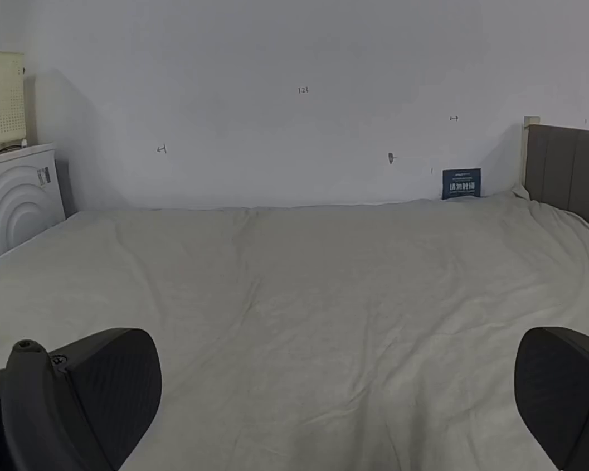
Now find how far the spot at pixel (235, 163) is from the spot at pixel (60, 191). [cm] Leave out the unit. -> 107.2
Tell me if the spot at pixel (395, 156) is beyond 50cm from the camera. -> Yes.
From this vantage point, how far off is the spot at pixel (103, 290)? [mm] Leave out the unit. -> 673
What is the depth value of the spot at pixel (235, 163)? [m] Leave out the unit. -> 1.264
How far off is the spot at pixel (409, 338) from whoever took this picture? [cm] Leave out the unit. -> 48.6
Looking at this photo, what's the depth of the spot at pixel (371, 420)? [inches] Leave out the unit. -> 14.2
